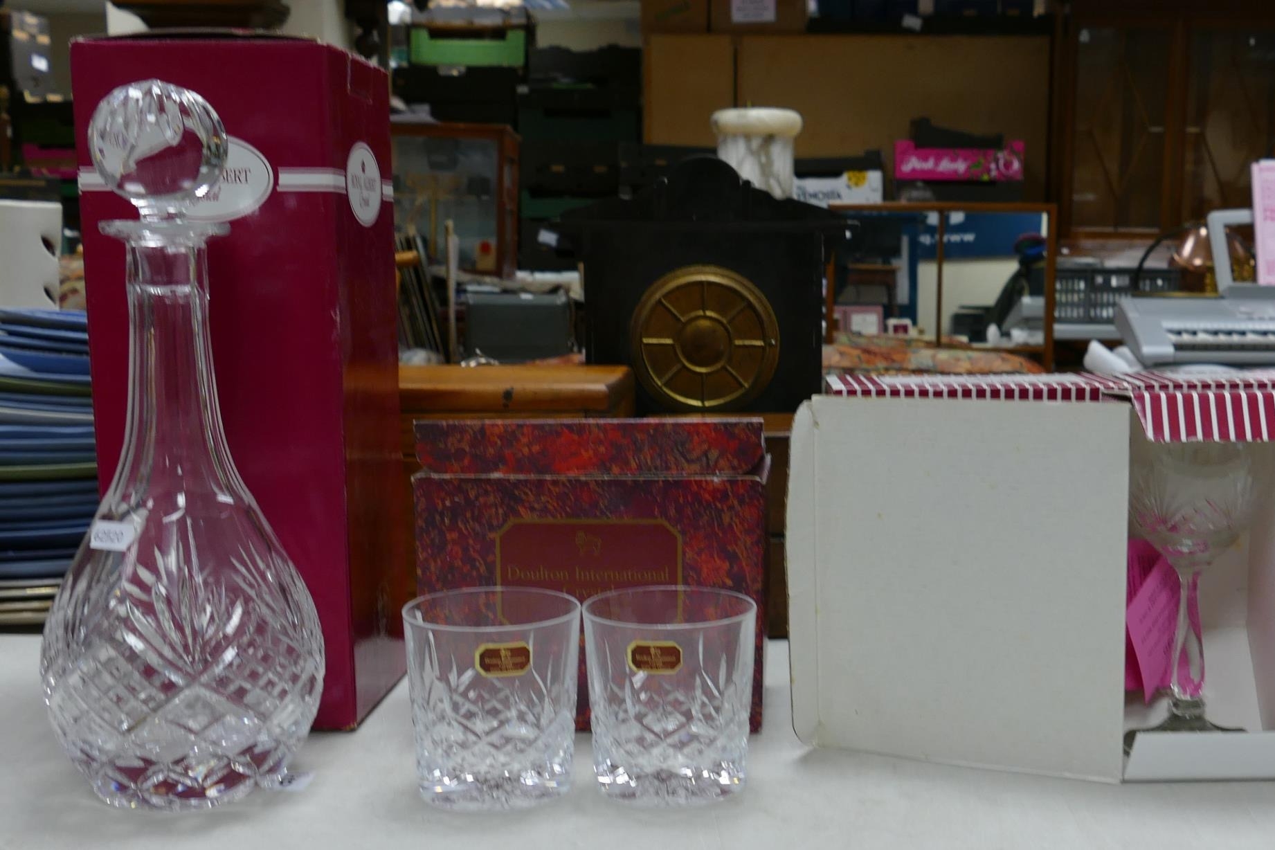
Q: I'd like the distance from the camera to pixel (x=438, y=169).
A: 280.3 cm
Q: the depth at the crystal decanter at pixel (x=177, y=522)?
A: 74.6 cm
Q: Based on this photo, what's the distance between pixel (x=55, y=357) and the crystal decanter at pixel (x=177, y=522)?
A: 27.9 cm
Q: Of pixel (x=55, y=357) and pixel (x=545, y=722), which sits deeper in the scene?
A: pixel (x=55, y=357)
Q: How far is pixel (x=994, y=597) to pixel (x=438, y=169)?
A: 221.8 cm
